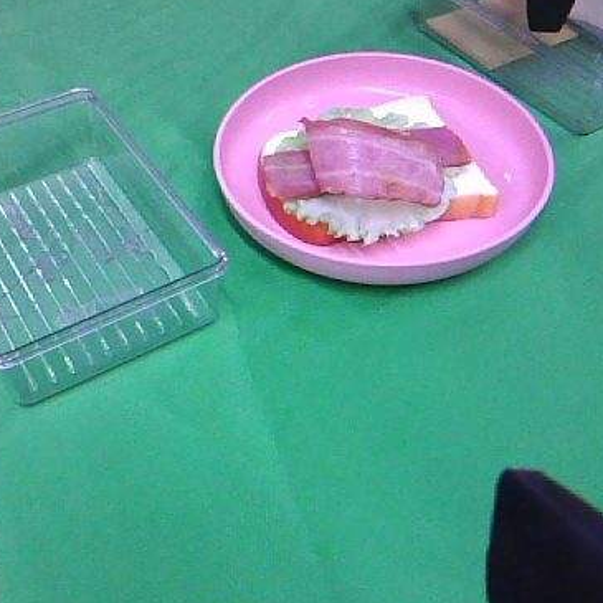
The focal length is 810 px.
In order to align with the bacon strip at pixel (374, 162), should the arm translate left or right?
Right.

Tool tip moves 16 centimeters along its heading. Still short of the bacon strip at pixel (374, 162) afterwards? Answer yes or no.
Yes.

